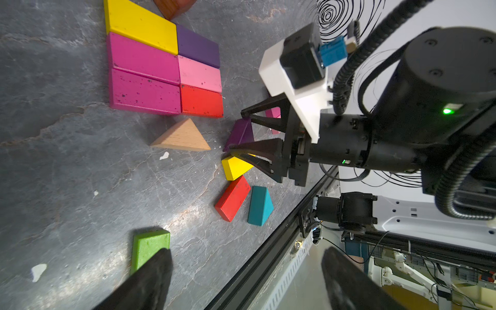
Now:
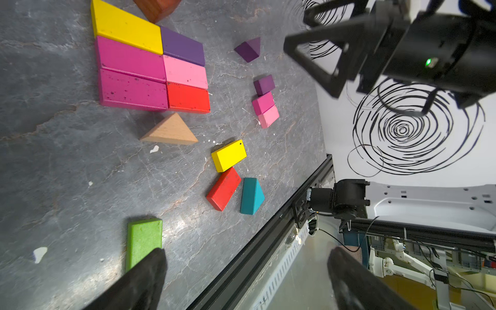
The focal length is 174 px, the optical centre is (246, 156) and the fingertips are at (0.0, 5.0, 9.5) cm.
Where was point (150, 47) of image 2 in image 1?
[165, 46]
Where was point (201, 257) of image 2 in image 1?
[206, 269]
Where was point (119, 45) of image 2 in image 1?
[133, 43]
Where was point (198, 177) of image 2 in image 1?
[207, 185]
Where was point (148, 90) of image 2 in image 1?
[161, 93]
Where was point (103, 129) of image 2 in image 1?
[112, 134]
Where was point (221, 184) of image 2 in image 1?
[231, 194]
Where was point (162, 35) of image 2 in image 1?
[178, 33]
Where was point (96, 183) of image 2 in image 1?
[102, 192]
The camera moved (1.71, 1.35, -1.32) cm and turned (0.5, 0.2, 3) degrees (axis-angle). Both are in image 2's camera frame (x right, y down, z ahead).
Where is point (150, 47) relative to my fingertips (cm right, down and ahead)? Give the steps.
In image 1: (165, 46)
Lens distortion: small
Without the rotation = (165, 46) rotated by (-0.5, -0.2, -3) degrees = (159, 52)
Shift in x = 159 - 150 = 9 px, too small to triangulate
Depth ≈ 19.2 cm
Right of the camera ≈ -10.6 cm
Down from the camera ≈ -11.3 cm
From the fingertips = (right, down, depth) - fingertips = (-10.6, -11.3, 19.2) - (0.0, 5.0, 9.5) = (-10.6, -16.3, 9.7) cm
If I closed now, would that point be between the fingertips? no
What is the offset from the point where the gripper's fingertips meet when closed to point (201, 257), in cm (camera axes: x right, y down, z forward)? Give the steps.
In image 1: (206, 269)
Lens distortion: small
Without the rotation = (206, 269) rotated by (-0.5, -0.2, -3) degrees = (211, 273)
Shift in y = 273 - 257 = 16 px
Pixels from centre = 273 - 156 = 117 px
Depth = (focal length · move down - pixels from centre · move ahead) / shift = (174 · 1.35 - 117 · (-1.32)) / 16 = (234.9 - (-154.44)) / 16 = 389.34 / 16 = 24.3 cm
Right of the camera ≈ -6.3 cm
Down from the camera ≈ 13.2 cm
From the fingertips = (right, down, depth) - fingertips = (-6.3, 13.2, 24.3) - (0.0, 5.0, 9.5) = (-6.3, 8.2, 14.8) cm
If I closed now, would that point be between the fingertips? no
